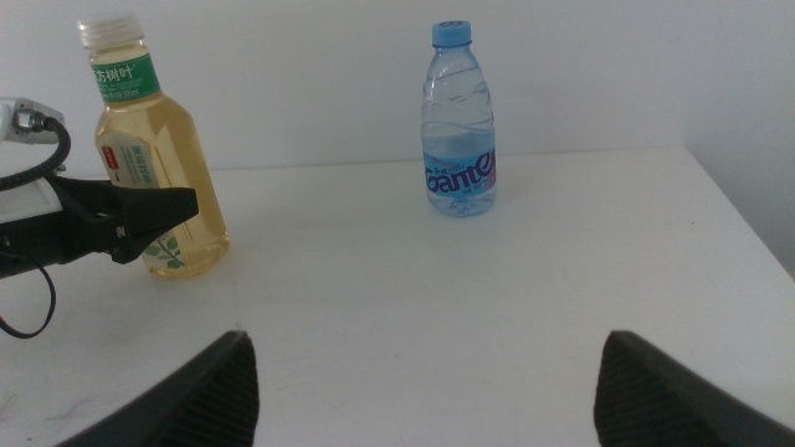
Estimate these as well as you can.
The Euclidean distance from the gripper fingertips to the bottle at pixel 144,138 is 35.2 centimeters.
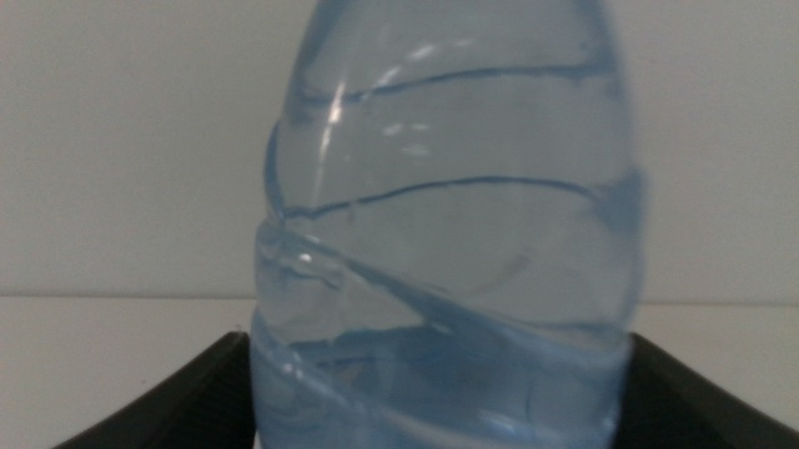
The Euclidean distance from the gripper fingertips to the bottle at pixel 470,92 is 11.0 centimeters.
